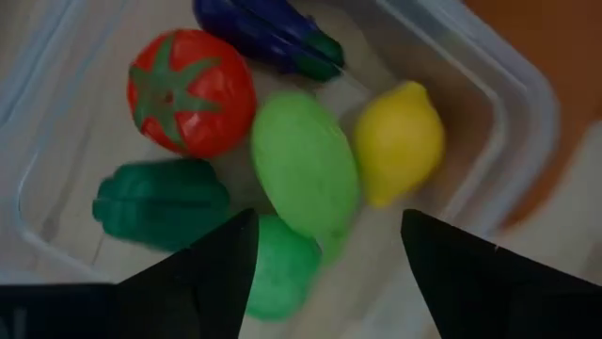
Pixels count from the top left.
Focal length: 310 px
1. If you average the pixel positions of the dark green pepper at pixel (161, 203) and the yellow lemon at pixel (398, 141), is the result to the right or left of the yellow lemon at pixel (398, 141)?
left
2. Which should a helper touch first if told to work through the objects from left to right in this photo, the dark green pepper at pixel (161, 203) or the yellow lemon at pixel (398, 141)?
the dark green pepper
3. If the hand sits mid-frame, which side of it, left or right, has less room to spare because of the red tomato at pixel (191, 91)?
left
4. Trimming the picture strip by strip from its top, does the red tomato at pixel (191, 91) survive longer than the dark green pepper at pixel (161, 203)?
no
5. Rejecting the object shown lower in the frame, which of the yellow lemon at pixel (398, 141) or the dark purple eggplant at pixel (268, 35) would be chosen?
the dark purple eggplant
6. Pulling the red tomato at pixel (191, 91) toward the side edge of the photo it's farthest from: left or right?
right
